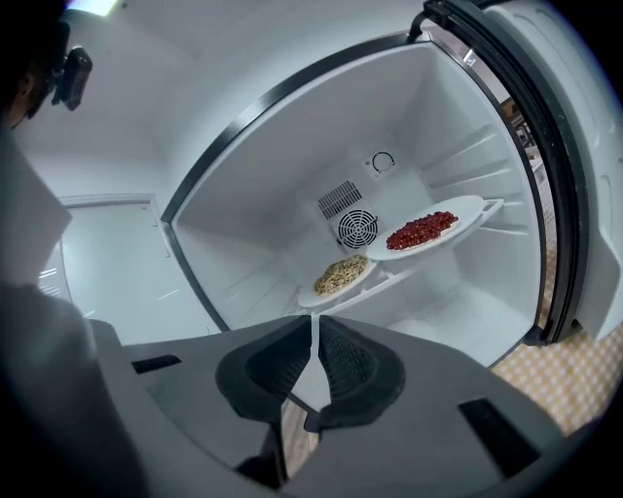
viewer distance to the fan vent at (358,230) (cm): 30
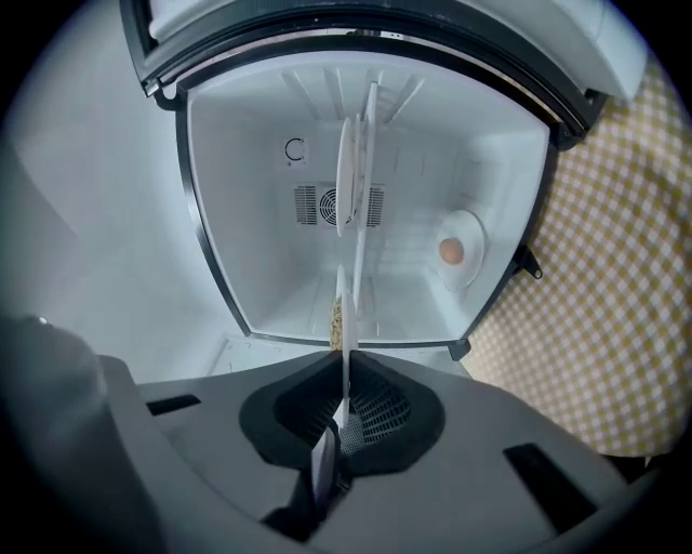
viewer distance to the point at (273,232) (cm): 34
